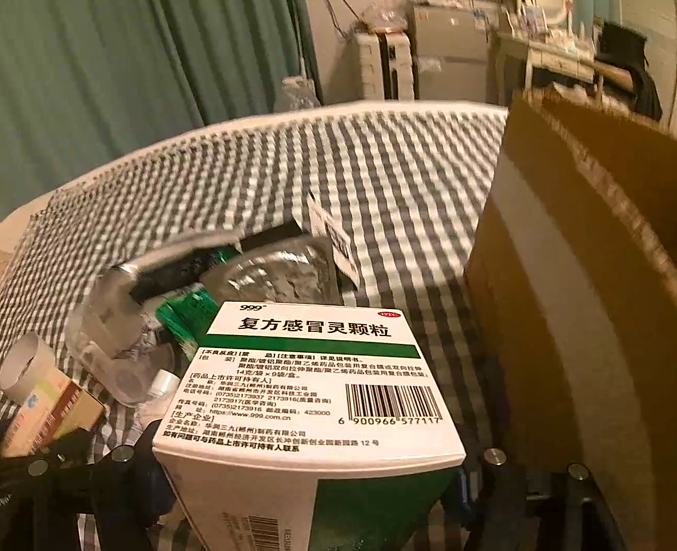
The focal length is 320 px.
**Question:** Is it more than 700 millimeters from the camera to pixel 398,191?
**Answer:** no

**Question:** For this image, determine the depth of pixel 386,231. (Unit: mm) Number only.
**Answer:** 283

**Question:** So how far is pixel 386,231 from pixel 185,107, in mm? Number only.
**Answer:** 2100

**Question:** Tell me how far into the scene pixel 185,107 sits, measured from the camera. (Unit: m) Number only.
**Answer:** 1.749

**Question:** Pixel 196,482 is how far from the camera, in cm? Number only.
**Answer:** 6.3

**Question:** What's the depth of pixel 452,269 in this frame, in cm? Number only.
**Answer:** 25.0

